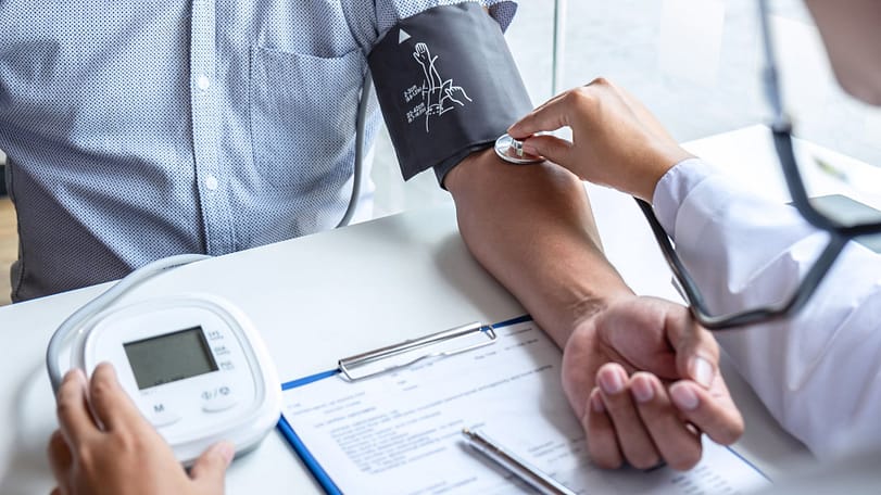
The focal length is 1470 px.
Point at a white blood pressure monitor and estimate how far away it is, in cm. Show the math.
Position in the image: (187, 369)
Opposite edges: (93, 319), (276, 419)
Size in pixels = √((276 − 93)² + (419 − 319)²) = 209 px
Physical size ≈ 13.5 cm
Depth = focal length × physical size / size in pixels = 1470 × 13.5 / 209 = 95.0 cm
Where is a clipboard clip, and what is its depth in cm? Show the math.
Position in the image: (417, 351)
Opposite edges: (340, 370), (494, 330)
Size in pixels = √((494 − 340)² + (370 − 330)²) = 159 px
Physical size ≈ 11.1 cm
Depth = focal length × physical size / size in pixels = 1470 × 11.1 / 159 = 102.6 cm
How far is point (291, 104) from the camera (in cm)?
133.0
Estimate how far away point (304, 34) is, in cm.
132.1
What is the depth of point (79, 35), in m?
1.254
